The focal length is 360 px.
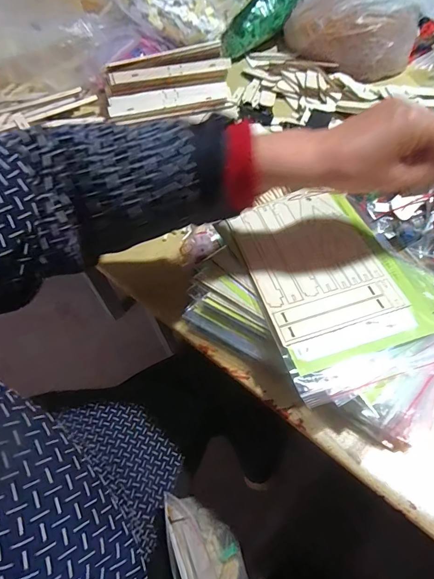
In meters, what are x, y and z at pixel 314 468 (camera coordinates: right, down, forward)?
(0.247, 0.445, 0.879)

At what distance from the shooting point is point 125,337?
4.068 ft

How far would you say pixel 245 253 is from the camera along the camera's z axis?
0.379 m

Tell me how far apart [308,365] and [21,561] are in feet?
0.711

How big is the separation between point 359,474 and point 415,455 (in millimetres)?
53

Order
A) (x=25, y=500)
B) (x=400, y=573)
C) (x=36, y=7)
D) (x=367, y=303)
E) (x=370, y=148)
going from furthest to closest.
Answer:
(x=400, y=573), (x=36, y=7), (x=367, y=303), (x=370, y=148), (x=25, y=500)

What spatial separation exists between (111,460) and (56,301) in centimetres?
88.8

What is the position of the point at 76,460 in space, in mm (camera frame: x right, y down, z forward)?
(-86, 107, 239)

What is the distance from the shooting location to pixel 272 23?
727 millimetres

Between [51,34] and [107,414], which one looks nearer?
[107,414]

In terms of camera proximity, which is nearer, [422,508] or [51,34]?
[422,508]

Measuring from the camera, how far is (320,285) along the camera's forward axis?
13.55 inches

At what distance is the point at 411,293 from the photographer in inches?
13.11

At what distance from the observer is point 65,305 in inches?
49.93

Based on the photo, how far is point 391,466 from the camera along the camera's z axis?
30.0 centimetres

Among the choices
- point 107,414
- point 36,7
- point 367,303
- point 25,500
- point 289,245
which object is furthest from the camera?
point 36,7

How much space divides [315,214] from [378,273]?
0.334 feet

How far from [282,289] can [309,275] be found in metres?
0.031

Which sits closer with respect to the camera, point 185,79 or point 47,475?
point 47,475

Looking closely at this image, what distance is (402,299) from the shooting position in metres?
0.327

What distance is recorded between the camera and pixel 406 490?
28.6cm

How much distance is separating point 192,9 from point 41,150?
501 mm

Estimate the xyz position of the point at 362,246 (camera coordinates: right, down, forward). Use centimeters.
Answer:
(15.5, -4.4, 36.8)
